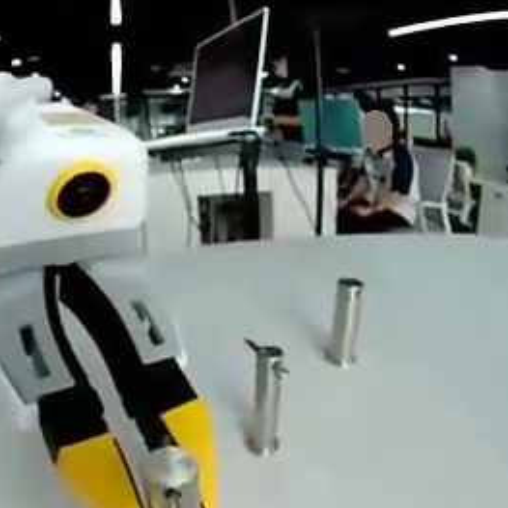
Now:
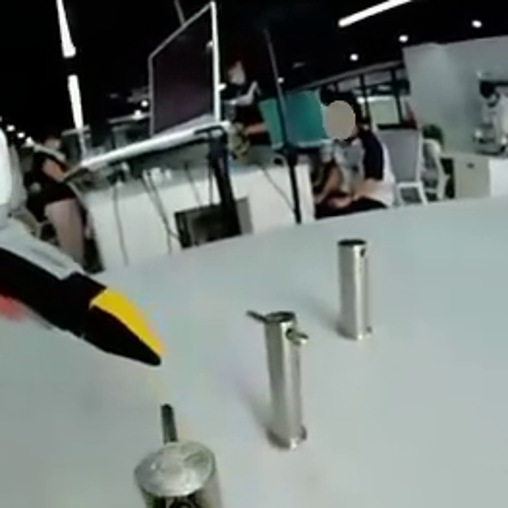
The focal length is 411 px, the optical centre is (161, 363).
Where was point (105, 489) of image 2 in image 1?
hidden
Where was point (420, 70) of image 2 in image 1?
[464, 91]
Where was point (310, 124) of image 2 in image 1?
[345, 131]
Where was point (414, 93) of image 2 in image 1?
[455, 113]
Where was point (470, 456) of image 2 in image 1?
[412, 489]
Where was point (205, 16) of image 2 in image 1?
[256, 20]
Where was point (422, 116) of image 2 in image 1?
[458, 137]
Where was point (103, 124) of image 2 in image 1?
[140, 94]
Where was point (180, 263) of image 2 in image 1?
[196, 260]
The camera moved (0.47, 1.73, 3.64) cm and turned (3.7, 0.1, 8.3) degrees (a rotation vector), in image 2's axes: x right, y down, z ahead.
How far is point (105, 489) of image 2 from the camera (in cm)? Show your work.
Match in image 1: hidden, so can't triangulate
Depth ≈ 18.3 cm
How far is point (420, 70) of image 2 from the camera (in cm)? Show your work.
Match in image 1: (464, 91)
Lens distortion: too large to triangulate
Depth ≈ 356.7 cm
